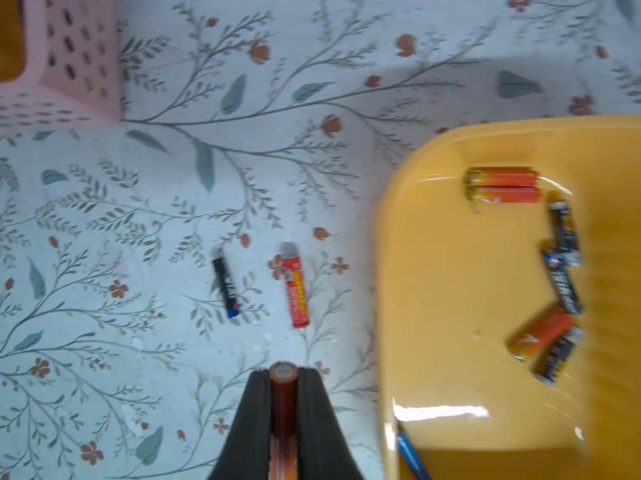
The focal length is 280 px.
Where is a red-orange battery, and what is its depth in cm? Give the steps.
Pixel: (483, 194)
Edge pixels: (468, 194), (540, 194)
Span in pixels = 540 - 468 = 72 px
Physical span ~ 4.5 cm
Depth = focal length * physical span / span in pixels = 280 * 4.5 / 72 = 17.5 cm
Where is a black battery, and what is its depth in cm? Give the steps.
Pixel: (556, 358)
Edge pixels: (542, 381), (576, 326)
Span in pixels = sqrt((576 - 542)**2 + (381 - 326)**2) = 65 px
Physical span ~ 4.2 cm
Depth = focal length * physical span / span in pixels = 280 * 4.2 / 65 = 18.1 cm
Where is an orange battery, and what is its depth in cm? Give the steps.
Pixel: (545, 329)
Edge pixels: (513, 355), (567, 313)
Span in pixels = sqrt((567 - 513)**2 + (355 - 313)**2) = 68 px
Physical span ~ 4.5 cm
Depth = focal length * physical span / span in pixels = 280 * 4.5 / 68 = 18.5 cm
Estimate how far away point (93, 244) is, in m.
0.225
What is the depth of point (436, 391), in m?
0.199
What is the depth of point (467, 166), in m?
0.193
